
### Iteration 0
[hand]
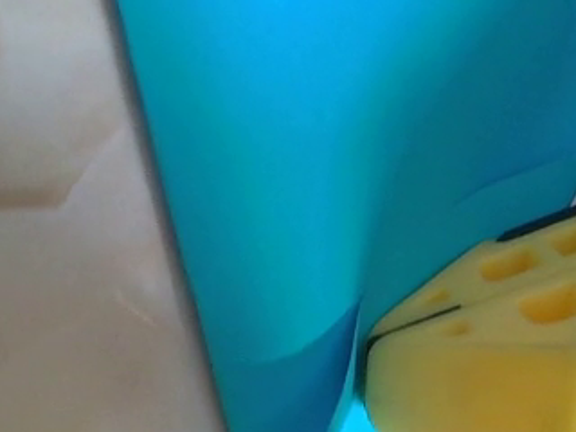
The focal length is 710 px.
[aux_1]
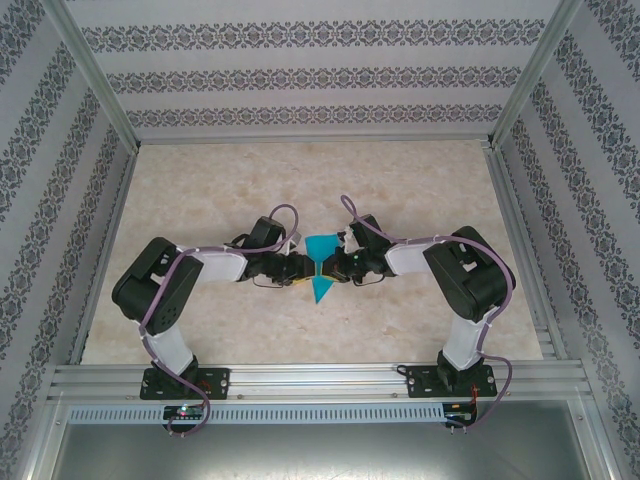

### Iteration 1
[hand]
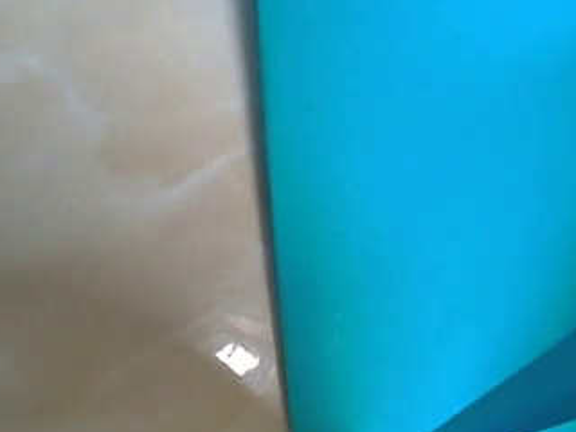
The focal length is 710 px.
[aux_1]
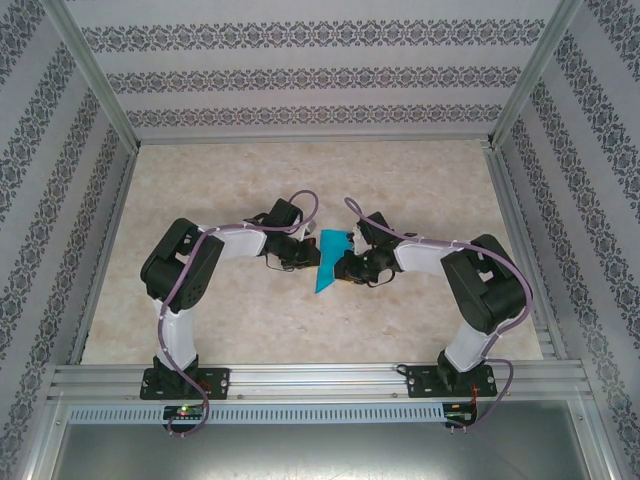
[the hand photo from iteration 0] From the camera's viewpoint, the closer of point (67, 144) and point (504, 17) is point (67, 144).
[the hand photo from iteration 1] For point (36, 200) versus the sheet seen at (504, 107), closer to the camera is point (36, 200).
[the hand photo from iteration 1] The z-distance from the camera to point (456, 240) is 0.097 meters.
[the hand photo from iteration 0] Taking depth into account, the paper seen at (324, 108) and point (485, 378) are 0.043 meters apart.
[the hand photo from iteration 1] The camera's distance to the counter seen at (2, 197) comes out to 0.062 meters.
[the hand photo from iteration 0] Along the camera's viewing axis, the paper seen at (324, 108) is 0.099 meters out.
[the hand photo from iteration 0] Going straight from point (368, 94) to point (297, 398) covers 0.046 meters.
